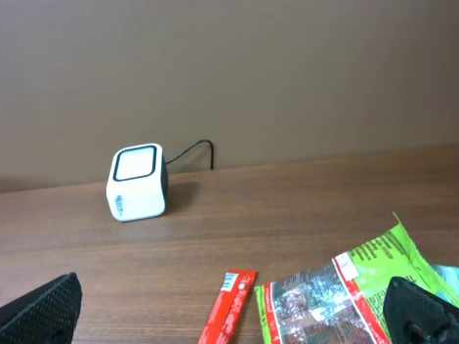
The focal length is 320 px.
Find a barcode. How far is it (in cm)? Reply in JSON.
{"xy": [231, 277], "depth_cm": 35.7}
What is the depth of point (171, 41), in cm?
54.3
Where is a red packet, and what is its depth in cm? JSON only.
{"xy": [219, 330], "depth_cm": 29.6}
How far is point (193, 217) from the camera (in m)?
0.493
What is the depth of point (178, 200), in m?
0.552
